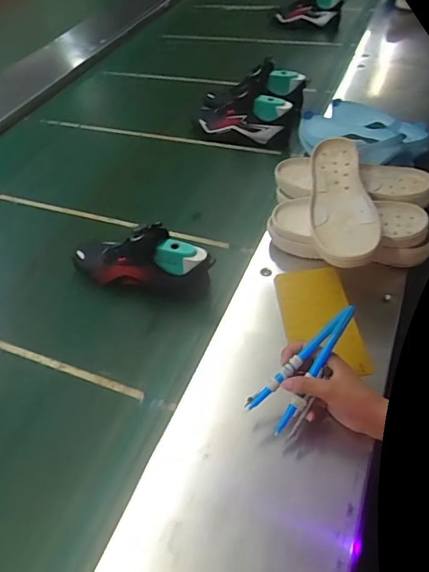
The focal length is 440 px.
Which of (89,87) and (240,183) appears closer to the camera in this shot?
(240,183)

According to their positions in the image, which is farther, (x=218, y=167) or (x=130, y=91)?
(x=130, y=91)

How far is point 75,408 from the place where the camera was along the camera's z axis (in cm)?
61.5

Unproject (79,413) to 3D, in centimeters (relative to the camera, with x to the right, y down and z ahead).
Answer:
(-18.7, 17.6, 61.0)

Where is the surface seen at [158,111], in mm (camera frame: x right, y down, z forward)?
(-159, -498, 1257)

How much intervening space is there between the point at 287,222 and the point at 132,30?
116.6 centimetres

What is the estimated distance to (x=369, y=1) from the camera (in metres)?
1.556

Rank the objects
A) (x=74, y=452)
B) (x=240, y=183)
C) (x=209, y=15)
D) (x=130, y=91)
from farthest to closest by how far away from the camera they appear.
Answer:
(x=209, y=15)
(x=130, y=91)
(x=240, y=183)
(x=74, y=452)

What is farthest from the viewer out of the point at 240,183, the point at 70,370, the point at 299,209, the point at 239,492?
the point at 240,183

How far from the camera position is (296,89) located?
1.022 m

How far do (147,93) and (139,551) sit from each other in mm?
1128

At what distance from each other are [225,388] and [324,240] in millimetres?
254

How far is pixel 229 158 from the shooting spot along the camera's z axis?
99.7 cm

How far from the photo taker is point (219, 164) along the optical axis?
3.286 feet

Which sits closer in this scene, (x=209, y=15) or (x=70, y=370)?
(x=70, y=370)

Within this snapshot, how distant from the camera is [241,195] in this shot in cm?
98.8

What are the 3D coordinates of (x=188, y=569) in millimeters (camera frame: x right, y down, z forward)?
(-26, 280, 436)

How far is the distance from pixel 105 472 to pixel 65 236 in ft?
1.495

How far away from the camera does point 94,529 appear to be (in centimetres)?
51.8

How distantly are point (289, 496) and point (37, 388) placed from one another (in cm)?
38.1

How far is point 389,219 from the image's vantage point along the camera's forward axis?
2.167 ft

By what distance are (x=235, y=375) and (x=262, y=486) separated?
14.6cm

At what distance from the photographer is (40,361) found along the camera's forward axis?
657mm
